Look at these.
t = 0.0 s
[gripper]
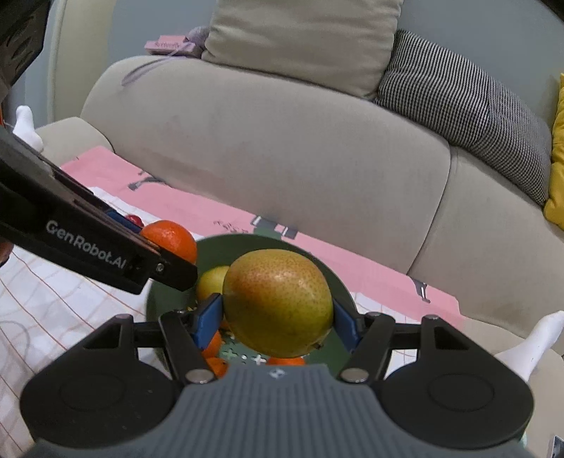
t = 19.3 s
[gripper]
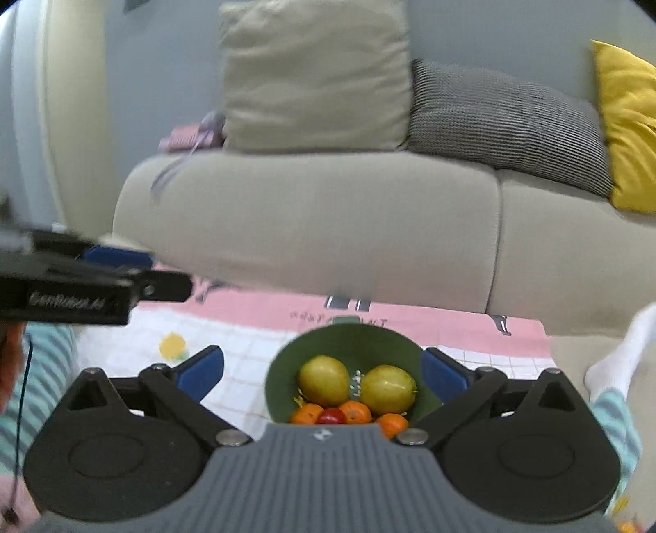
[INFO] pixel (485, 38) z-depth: 0.47 m.
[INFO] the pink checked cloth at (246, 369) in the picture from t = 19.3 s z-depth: 0.43 m.
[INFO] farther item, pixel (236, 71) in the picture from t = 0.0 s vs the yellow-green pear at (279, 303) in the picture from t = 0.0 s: Pixel (236, 71) in the picture from t = 0.0 s.
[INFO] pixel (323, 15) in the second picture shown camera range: 0.47 m.
